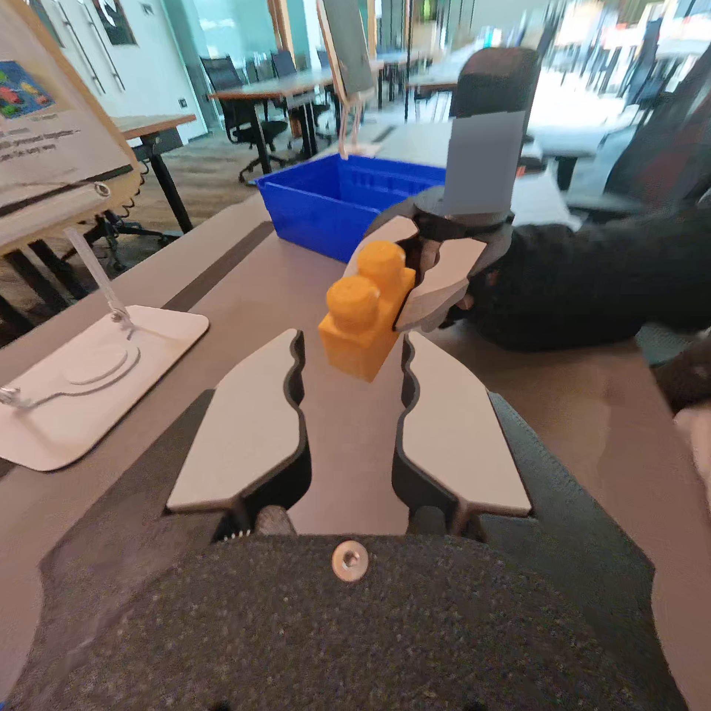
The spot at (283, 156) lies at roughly 393.6 centimetres from the camera.
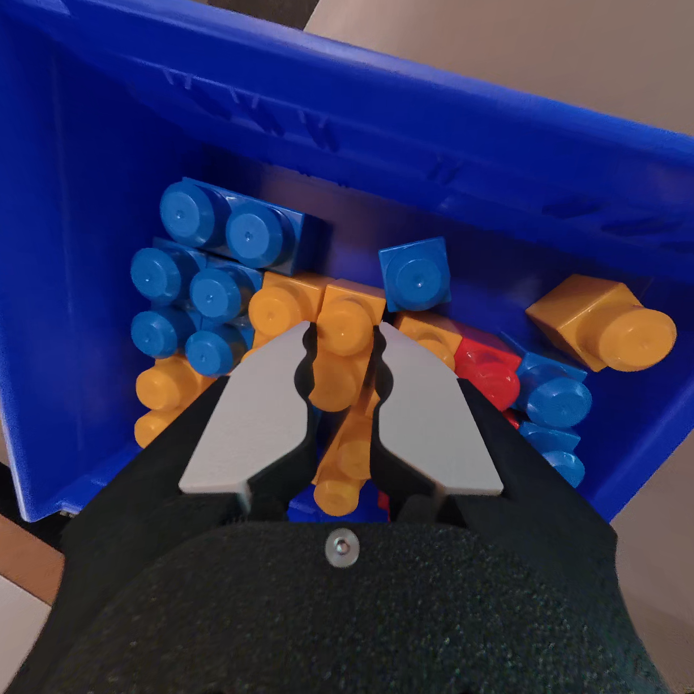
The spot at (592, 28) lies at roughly 13.2 centimetres from the camera.
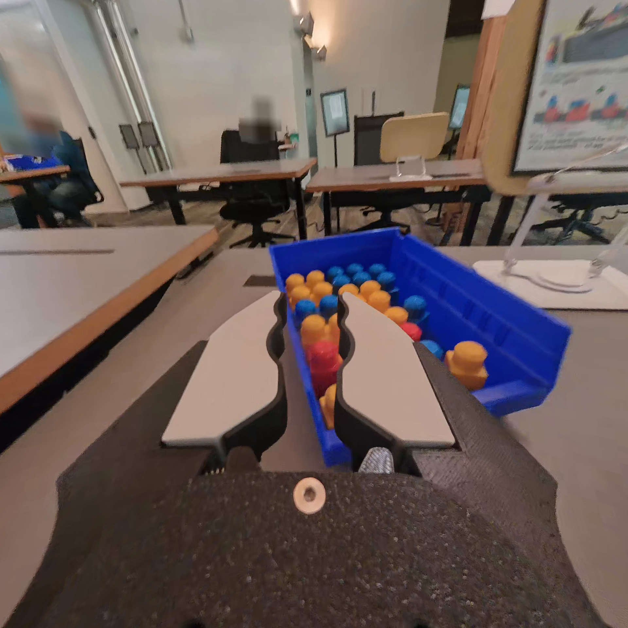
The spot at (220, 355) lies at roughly 8.6 centimetres from the camera.
